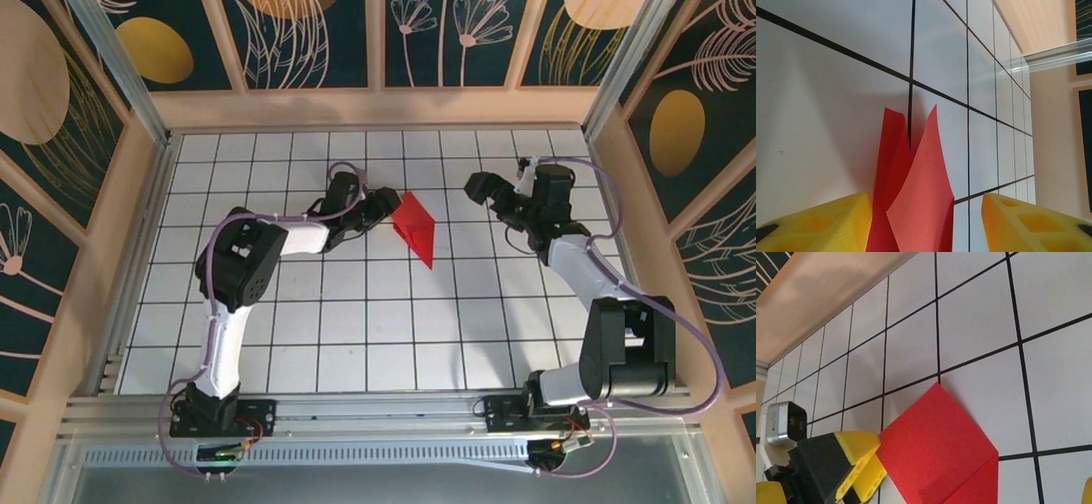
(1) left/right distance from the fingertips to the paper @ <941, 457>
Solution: 1.3 cm right or so.
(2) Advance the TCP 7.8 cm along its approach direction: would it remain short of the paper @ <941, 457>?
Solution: Yep.
